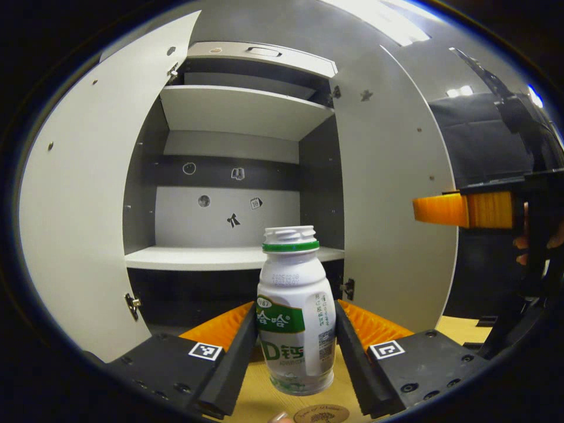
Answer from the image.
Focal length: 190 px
(1) Point to a bottle.
Solution: (295, 317)
(2) What's the depth to the spot at pixel (159, 142) (cm)? Just the number.
Solution: 44.6
(3) What's the as-the-crow-flies distance from the spot at pixel (349, 229) to the spot at pixel (365, 269) (cm)? Just the number.
Solution: 11.0
(4) Does this frame include the cabinet?
Solution: yes
